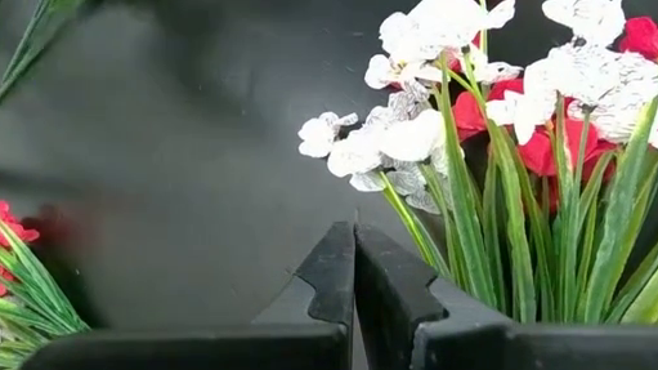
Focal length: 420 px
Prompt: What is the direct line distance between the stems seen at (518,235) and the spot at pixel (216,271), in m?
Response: Around 0.182 meters, point to point.

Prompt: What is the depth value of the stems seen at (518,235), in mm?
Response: It's roughly 156 millimeters from the lens.

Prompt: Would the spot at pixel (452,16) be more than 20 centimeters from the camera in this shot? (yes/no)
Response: No

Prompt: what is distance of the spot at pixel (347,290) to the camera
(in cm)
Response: It's 6.9 centimeters away.

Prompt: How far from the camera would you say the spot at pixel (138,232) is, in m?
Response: Somewhere near 0.308 meters.

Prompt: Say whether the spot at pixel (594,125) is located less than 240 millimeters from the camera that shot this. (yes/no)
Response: Yes

